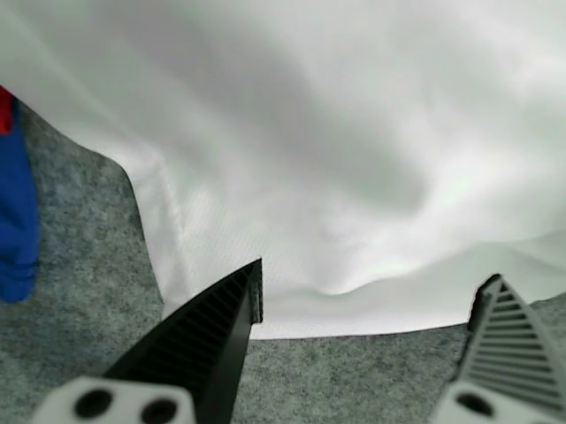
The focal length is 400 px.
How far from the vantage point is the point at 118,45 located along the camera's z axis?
0.15 m

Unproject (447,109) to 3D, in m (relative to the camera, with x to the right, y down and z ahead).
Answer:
(0.067, -0.039, 0.157)

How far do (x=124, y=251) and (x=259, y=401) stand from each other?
0.11 meters

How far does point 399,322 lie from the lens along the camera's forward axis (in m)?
0.20

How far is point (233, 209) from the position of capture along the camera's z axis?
17.9 centimetres

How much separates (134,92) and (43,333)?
0.433ft

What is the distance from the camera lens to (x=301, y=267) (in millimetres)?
183

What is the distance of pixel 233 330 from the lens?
10.1 centimetres

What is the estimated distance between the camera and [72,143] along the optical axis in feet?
0.52

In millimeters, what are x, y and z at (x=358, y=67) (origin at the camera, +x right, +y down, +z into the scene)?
(32, -53, 153)

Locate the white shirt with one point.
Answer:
(309,132)

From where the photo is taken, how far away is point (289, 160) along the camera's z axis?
169mm

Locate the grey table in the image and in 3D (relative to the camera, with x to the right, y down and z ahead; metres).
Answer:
[80, 292], at (-0.091, 0.040, 0.189)

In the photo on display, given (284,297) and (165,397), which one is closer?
(165,397)

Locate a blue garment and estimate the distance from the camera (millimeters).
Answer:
(13, 220), 167 millimeters

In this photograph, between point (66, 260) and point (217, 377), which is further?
point (66, 260)

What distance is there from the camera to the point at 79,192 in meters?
0.17

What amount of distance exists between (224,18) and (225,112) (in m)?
0.03

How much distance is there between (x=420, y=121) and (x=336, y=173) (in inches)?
1.52
